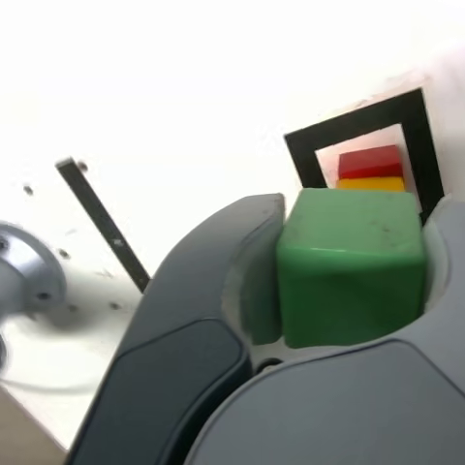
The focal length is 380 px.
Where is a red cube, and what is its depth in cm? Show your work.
Location: (380, 162)
Edges: (339, 163), (401, 161)
Apparent size = sqrt((401 - 339)^2 + (163 - 161)^2) = 62 px
Actual size ≈ 4.0 cm
Depth = focal length * actual size / apparent size = 380 * 4.0 / 62 = 24.5 cm
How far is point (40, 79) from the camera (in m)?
0.278
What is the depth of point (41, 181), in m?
0.323
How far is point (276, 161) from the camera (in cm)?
28.3
